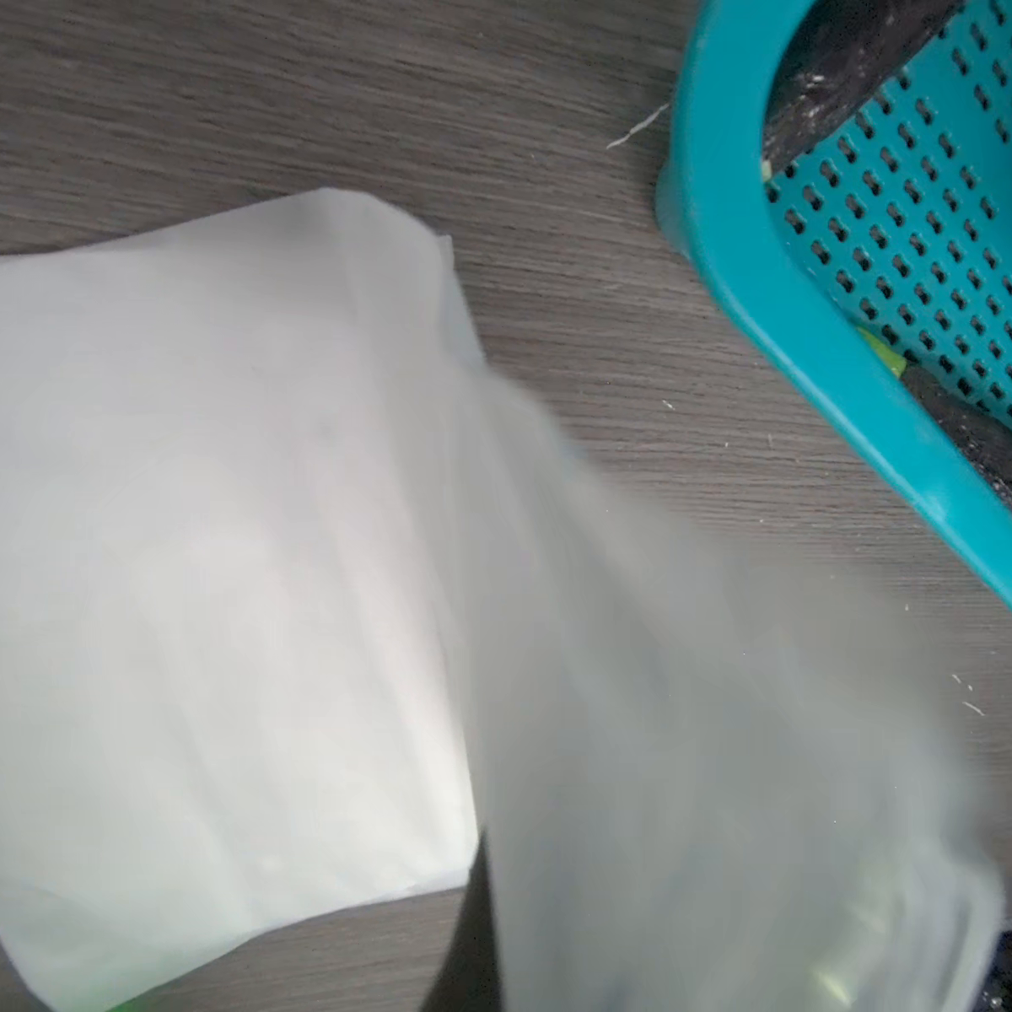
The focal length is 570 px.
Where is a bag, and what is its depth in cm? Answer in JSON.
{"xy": [92, 570], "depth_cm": 17.3}
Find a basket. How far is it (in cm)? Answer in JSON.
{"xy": [748, 263], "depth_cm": 8.7}
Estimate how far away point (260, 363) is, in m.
0.167
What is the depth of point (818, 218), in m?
0.197
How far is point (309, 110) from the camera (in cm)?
15.4
